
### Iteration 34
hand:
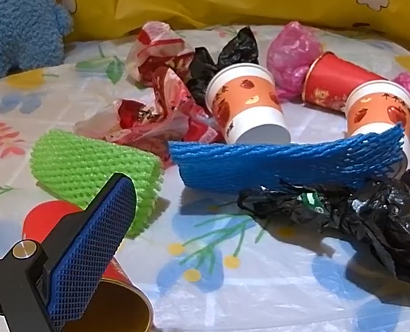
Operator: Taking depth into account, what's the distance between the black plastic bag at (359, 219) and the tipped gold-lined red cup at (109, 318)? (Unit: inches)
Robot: 6.5
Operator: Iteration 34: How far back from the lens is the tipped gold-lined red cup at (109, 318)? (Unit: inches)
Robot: 7.2
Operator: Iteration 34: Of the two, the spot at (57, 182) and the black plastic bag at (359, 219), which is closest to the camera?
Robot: black plastic bag at (359, 219)

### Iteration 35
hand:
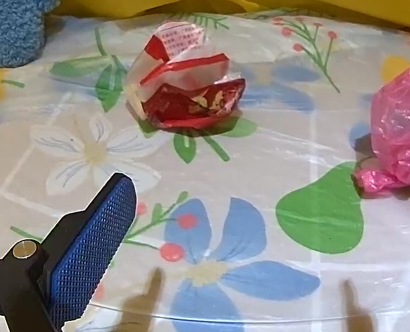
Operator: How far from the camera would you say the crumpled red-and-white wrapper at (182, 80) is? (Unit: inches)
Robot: 9.5
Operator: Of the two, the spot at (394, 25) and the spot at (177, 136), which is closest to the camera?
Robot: spot at (177, 136)
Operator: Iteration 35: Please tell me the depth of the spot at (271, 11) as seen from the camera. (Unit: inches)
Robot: 15.6
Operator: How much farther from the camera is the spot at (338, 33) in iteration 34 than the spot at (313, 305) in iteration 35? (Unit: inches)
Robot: 15.5
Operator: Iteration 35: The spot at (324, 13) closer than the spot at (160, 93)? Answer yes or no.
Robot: No.
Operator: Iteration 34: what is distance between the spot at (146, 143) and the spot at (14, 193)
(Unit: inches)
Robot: 5.2
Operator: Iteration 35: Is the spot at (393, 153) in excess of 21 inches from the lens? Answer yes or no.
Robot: No.
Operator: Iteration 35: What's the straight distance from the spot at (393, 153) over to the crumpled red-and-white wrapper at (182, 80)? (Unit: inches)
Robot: 6.0
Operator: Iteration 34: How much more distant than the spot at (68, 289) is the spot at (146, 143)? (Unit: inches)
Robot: 9.0
